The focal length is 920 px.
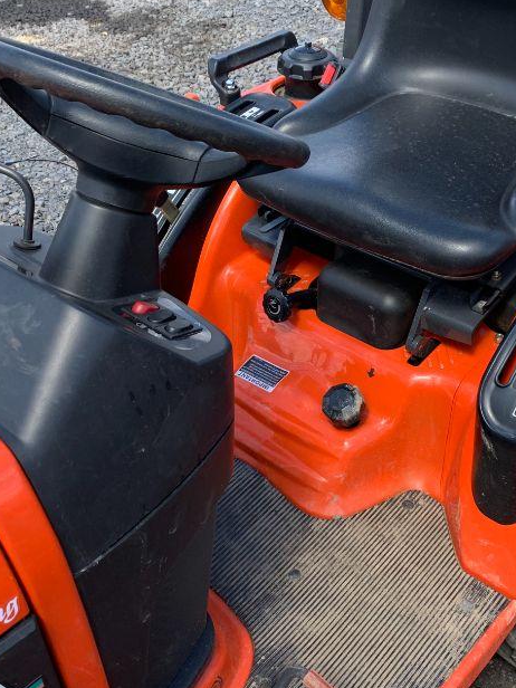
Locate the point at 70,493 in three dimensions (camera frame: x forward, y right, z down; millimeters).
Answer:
(1028, -208, 166)

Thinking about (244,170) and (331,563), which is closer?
(244,170)

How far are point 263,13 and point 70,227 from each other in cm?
449

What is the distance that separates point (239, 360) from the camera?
2061 millimetres

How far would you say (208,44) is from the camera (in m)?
4.89

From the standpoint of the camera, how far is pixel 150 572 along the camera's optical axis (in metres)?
1.16

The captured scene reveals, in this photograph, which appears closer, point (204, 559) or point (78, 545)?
point (78, 545)

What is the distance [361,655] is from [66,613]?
0.70 m

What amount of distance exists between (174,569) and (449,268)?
719 millimetres

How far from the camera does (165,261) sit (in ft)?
7.11

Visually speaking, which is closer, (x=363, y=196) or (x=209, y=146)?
(x=209, y=146)

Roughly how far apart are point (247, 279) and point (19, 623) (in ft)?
3.80

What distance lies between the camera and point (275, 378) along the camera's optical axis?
1.96 meters

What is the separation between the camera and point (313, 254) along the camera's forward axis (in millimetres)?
2079

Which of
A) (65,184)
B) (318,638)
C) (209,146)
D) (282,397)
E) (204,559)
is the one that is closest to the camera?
(209,146)

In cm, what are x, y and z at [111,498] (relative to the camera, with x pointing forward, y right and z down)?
(107, -17, 18)

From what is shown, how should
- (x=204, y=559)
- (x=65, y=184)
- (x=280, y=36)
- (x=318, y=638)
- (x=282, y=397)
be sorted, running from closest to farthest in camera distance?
(x=204, y=559) → (x=318, y=638) → (x=282, y=397) → (x=280, y=36) → (x=65, y=184)

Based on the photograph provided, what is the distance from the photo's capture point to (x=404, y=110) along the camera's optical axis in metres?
2.02

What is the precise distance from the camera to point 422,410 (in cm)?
178

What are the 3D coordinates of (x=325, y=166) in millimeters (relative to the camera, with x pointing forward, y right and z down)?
(1811, 134, -349)

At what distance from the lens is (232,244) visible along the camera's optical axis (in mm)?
2088

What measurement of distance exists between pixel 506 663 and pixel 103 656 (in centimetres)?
110

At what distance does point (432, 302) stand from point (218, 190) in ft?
2.12
